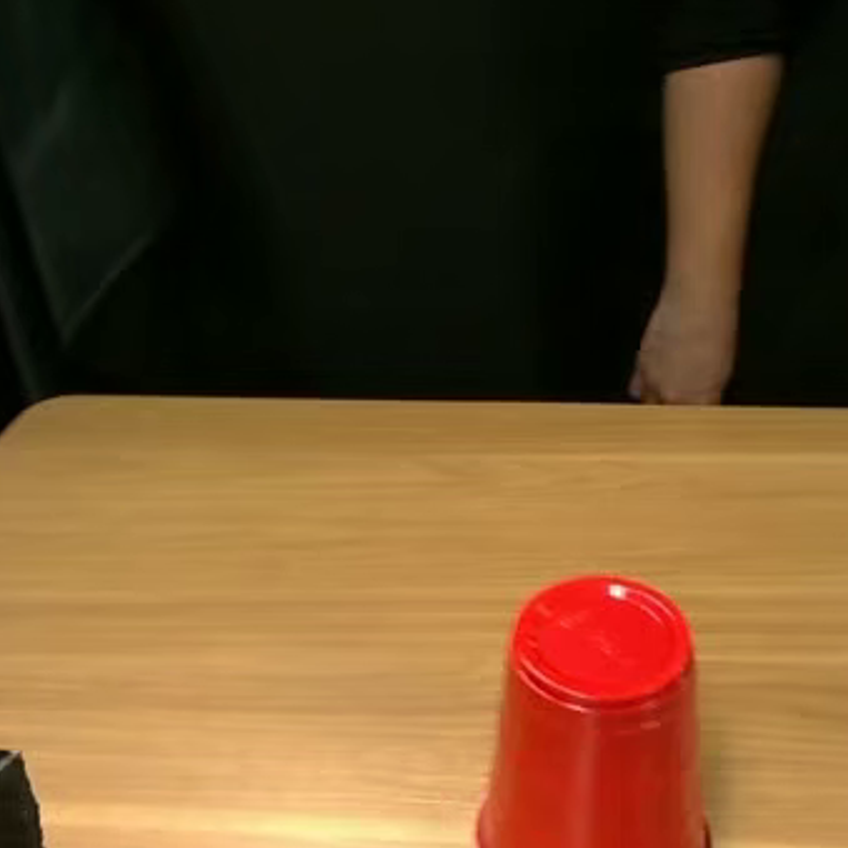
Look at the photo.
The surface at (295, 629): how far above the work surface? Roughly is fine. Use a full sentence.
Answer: The surface at (295, 629) is 0 cm above the work surface.
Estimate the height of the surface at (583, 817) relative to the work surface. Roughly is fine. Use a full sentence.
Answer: The surface at (583, 817) is 6 cm above the work surface.
